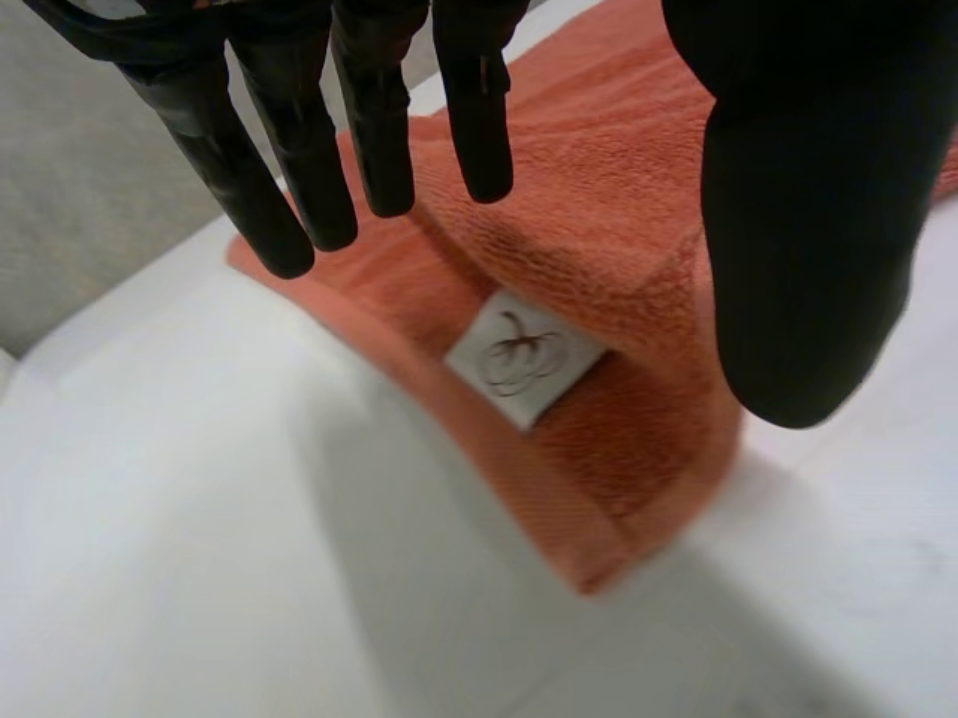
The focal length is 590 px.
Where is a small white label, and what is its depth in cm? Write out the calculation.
Position in the image: (524, 358)
Endpoints: (485, 395), (556, 316)
Span in the image = √((556 - 485)² + (395 - 316)²) = 106 px
Physical span ≈ 3.4 cm
Depth = focal length · physical span / span in the image = 590 · 3.4 / 106 = 18.9 cm
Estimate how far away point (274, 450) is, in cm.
21.8
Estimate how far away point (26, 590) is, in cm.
22.6
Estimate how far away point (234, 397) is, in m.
0.263
